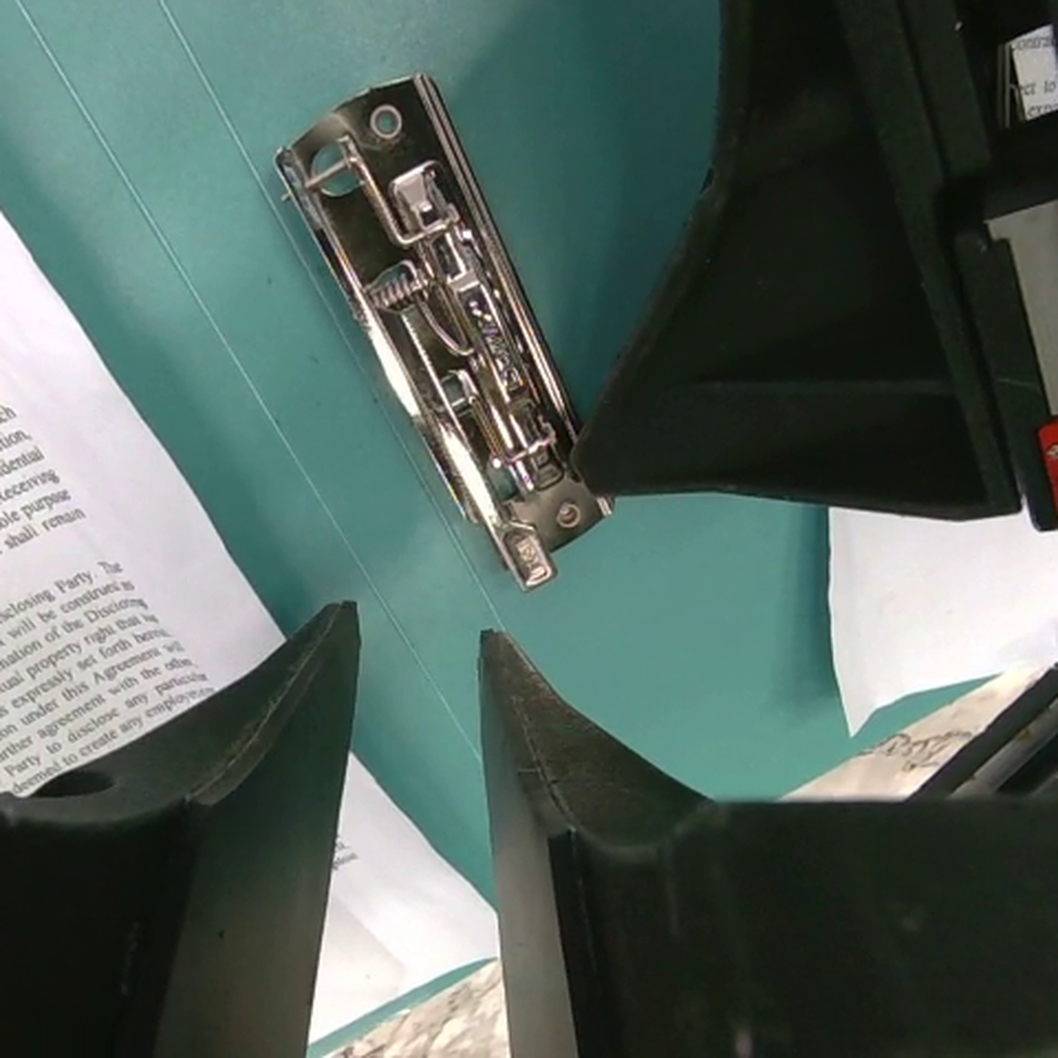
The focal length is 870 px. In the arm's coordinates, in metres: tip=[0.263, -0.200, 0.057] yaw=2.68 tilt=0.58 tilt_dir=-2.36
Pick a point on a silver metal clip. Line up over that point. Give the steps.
Silver metal clip: at (380, 181)
Spot straight below the gripper: (374, 565)
Error right in the picture: about 0.003 m
Error up in the picture: about 0.076 m
Picture right, in the arm's axes = (cos(yaw), sin(yaw)) = (cos(2.68), sin(2.68)) = (-0.895, 0.445)
Picture up, in the arm's axes = (-sin(yaw), cos(yaw)) = (-0.445, -0.895)
Move = error right * picture right + error up * picture up = 0.003 * (-0.895, 0.445) + 0.076 * (-0.445, -0.895) = (-0.037, -0.067) m
New position = tip + move = (0.263, -0.200) + (-0.037, -0.067) = (0.226, -0.267) m
Distance to move = sqrt((-0.037)^2 + (-0.067)^2) = 0.077 m
Lined up already (within 0.02 m)? 0.077 >= 0.02, so no
